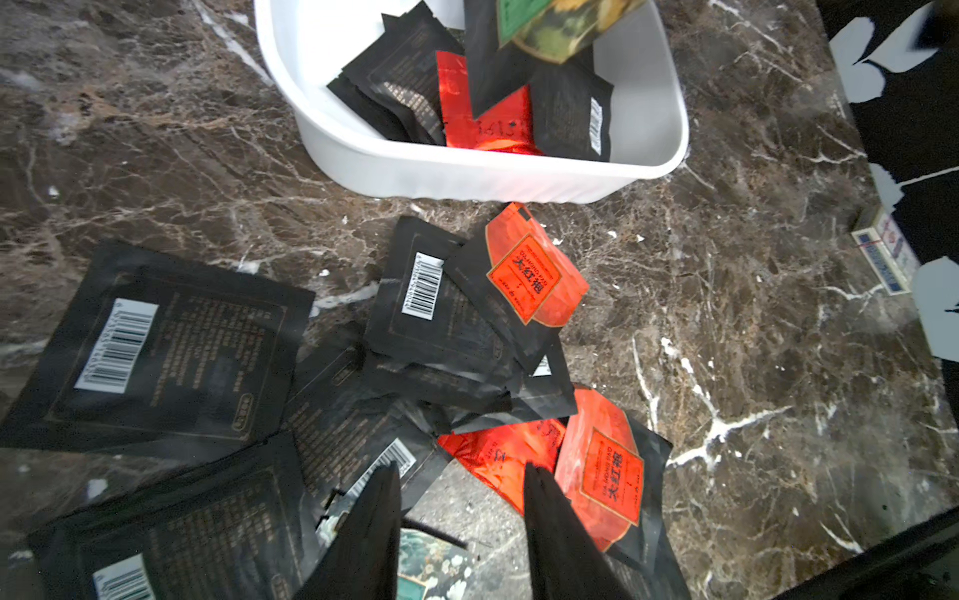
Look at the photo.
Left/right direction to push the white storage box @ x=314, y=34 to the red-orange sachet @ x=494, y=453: right.
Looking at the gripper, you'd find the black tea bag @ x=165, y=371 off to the left in this shot.
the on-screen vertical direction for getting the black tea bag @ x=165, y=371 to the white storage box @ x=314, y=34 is up
